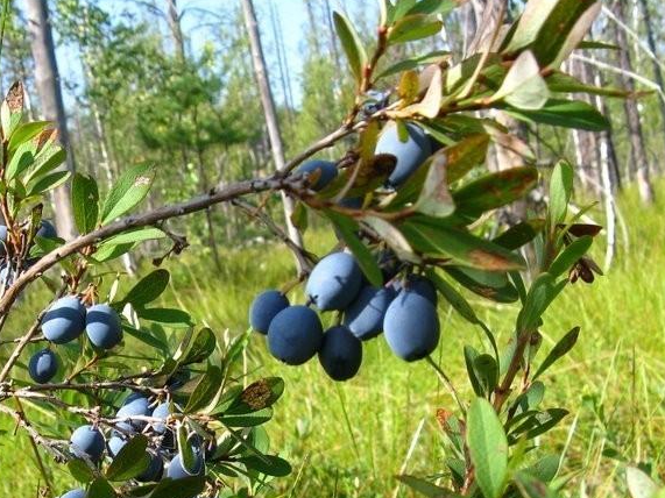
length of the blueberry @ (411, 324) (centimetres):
1.3
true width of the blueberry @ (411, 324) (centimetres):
0.9
